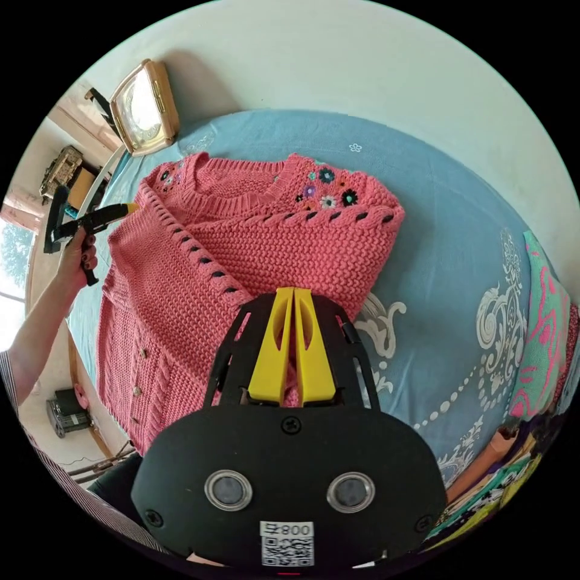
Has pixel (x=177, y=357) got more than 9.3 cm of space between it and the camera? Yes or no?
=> Yes.
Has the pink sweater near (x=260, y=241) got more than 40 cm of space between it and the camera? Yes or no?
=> No.
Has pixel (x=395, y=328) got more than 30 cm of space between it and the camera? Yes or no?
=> No.
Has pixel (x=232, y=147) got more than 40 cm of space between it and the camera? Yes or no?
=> No.
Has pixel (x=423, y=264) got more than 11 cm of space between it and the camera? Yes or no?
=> Yes.
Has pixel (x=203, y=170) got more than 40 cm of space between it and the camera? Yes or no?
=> No.
